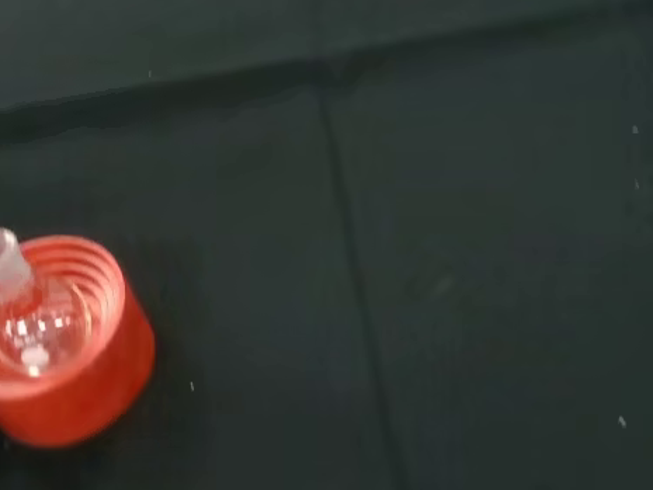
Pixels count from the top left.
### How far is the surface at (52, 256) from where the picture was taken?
roughly 455 mm

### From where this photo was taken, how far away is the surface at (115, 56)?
roughly 626 mm

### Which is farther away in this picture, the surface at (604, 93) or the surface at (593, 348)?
the surface at (604, 93)

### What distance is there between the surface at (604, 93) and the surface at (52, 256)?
roughly 346 mm

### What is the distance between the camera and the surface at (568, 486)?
roughly 394 mm

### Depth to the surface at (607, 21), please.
roughly 582 mm

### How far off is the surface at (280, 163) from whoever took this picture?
roughly 540 mm

